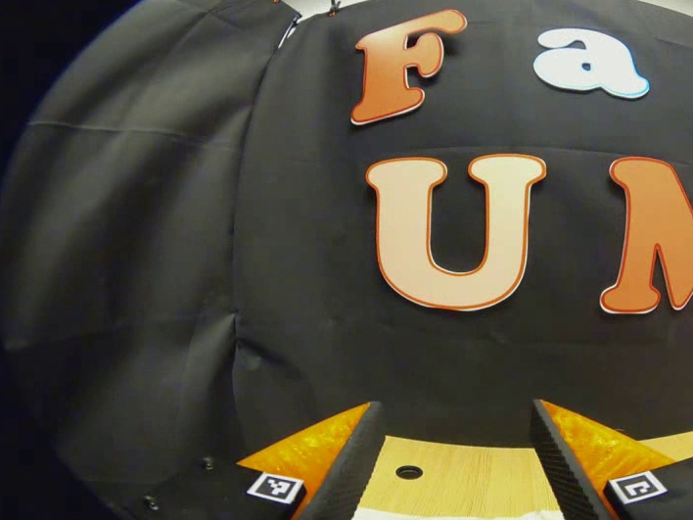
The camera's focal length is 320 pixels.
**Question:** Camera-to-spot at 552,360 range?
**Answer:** It's about 45.6 centimetres away.

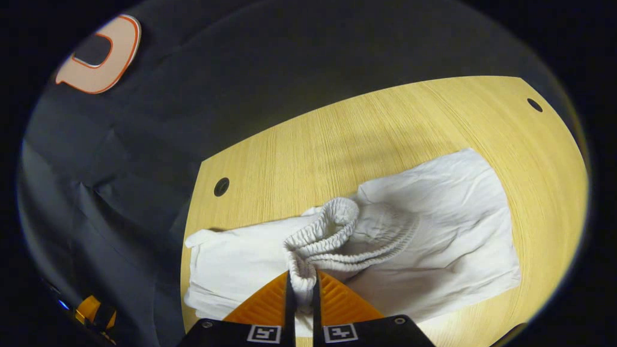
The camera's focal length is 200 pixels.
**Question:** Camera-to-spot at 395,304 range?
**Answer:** It's about 14.0 centimetres away.

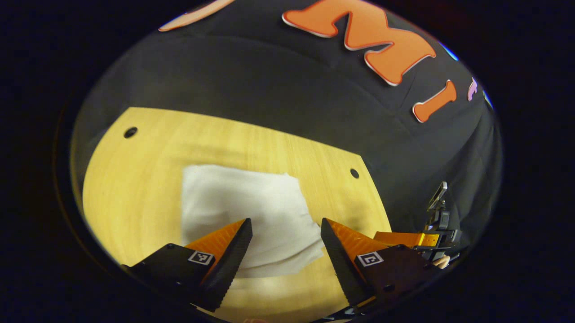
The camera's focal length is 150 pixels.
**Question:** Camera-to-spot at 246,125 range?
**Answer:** It's about 40.7 centimetres away.

